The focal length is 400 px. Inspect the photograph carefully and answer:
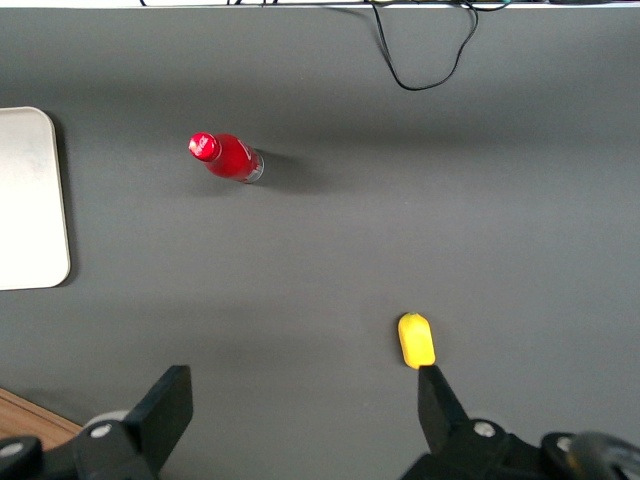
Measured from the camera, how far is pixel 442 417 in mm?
112

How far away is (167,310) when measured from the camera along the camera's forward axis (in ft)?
2.058

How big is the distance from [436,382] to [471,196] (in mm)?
523

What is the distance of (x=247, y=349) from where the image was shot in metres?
0.634

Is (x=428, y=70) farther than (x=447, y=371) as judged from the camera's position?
No

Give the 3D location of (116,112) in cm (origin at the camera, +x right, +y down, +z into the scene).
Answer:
(-31.4, -18.7, 59.8)

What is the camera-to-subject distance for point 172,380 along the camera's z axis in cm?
12.7

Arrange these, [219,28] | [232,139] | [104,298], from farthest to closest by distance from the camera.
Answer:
[104,298], [219,28], [232,139]

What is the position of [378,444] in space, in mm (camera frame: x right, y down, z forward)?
(85, 337, 648)

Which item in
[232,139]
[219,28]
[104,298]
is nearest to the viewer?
[232,139]

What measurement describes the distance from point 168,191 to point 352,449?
0.505m

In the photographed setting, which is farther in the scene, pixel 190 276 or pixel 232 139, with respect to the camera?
pixel 190 276

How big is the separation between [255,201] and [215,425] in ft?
1.223

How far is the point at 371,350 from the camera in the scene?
62.8 centimetres

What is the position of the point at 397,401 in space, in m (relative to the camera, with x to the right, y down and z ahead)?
(0.114, 0.264, 0.639)

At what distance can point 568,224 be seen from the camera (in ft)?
1.996

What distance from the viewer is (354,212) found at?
0.607 metres

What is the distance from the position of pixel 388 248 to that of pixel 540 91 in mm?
319

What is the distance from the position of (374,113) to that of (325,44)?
122 millimetres

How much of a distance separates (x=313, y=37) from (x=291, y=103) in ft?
0.323

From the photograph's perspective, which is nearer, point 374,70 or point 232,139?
point 232,139

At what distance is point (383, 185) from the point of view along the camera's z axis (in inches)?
23.75

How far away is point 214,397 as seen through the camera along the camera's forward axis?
645mm
